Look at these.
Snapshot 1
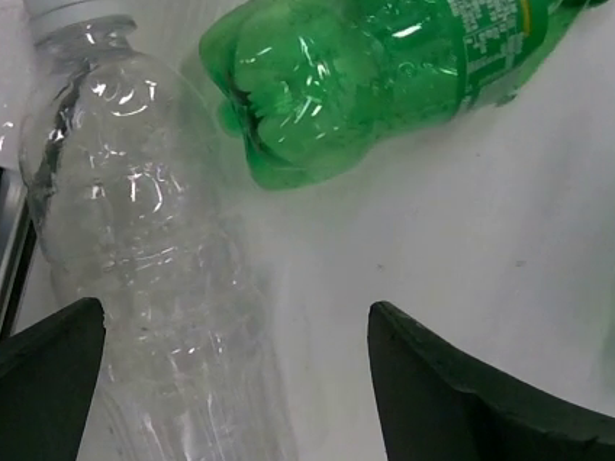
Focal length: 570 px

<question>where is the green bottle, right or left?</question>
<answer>Right</answer>
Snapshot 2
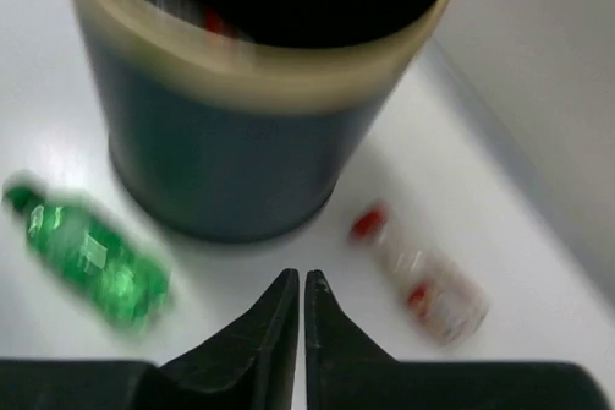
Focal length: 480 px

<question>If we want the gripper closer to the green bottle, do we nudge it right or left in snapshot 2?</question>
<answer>Left</answer>
